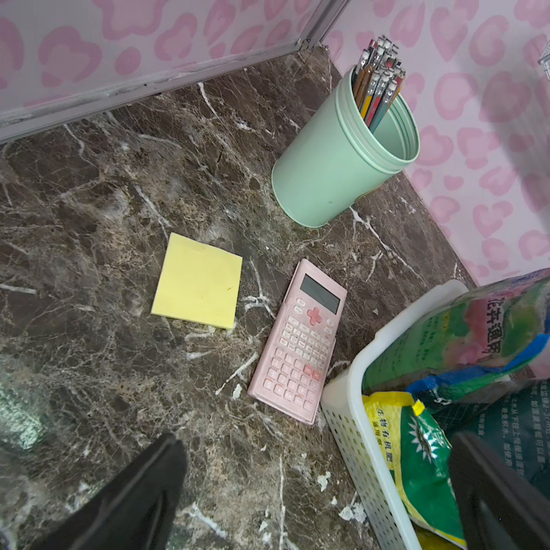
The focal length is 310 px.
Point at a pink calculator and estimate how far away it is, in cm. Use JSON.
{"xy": [286, 384], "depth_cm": 32.0}
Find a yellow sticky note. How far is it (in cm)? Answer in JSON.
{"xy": [197, 289], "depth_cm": 30.2}
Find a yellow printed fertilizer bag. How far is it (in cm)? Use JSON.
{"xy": [414, 443], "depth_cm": 25.8}
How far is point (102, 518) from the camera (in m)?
0.062
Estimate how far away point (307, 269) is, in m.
0.380
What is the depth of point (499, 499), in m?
0.074
